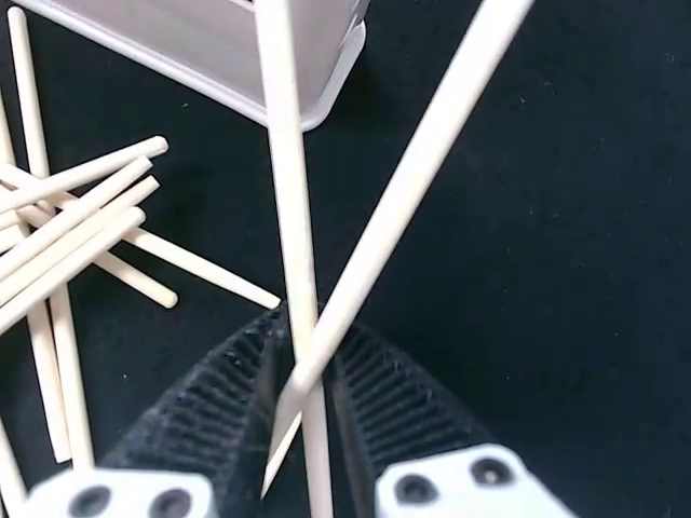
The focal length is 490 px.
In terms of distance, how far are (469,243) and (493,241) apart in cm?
1.1

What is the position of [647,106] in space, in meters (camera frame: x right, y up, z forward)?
(0.145, 0.069, 0.231)

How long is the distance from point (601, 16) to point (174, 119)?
0.208m

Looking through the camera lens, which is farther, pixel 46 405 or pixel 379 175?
pixel 379 175

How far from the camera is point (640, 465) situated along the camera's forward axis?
0.611ft

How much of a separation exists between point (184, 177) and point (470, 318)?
12.0cm

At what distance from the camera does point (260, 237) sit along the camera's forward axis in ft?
0.590

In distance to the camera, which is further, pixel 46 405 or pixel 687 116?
pixel 687 116

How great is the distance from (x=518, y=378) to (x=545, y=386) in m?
0.011

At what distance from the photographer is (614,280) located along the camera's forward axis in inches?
8.04

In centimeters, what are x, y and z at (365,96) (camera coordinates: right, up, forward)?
(1.1, 6.5, 20.5)

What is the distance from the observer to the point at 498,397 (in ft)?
0.599

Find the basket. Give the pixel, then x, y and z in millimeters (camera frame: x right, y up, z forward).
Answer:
(195, 44), at (-49, 72, 170)

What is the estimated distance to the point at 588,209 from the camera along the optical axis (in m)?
0.210

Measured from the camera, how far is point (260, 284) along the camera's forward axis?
175mm

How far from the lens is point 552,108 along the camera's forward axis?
0.220 meters

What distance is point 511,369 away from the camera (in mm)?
186

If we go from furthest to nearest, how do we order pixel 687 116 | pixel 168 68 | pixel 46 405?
1. pixel 687 116
2. pixel 168 68
3. pixel 46 405
